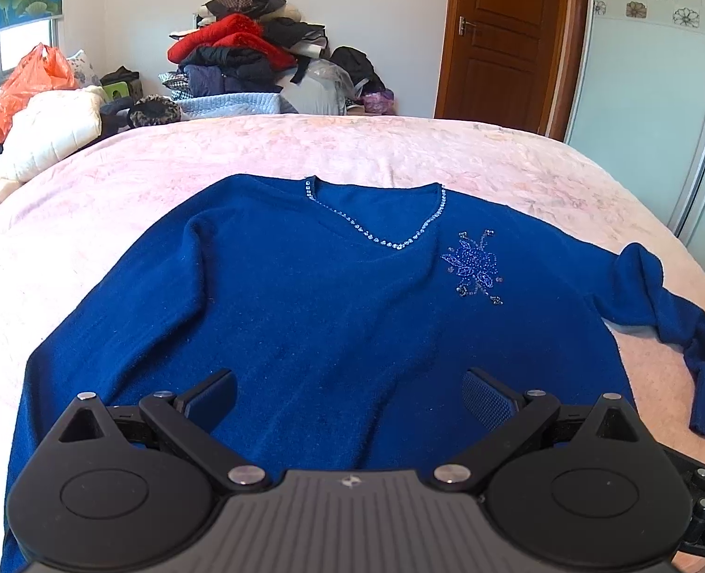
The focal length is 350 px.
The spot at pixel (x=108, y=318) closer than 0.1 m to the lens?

no

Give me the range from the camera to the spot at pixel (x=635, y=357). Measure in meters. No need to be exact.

around 0.23 m

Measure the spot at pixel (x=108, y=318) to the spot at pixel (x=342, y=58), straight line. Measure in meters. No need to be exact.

around 2.18 m

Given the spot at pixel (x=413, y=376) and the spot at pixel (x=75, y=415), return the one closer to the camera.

the spot at pixel (x=75, y=415)

